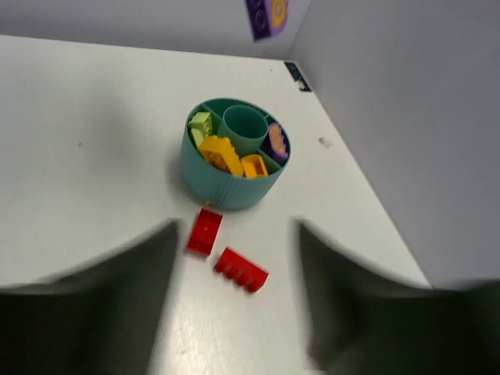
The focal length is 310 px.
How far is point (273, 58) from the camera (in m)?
0.789
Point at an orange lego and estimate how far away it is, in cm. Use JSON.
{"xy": [217, 151], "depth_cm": 34.3}
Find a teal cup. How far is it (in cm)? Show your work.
Pixel: (244, 124)
Edge pixels: (224, 111), (260, 144)
Apparent size = √((260 − 224)² + (144 − 111)²) = 49 px
Real size ≈ 6.6 cm
Depth = focal length × real size ÷ apparent size = 310 × 6.6 ÷ 49 = 41.8 cm
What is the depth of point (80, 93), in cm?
49.6
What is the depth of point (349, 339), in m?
0.082
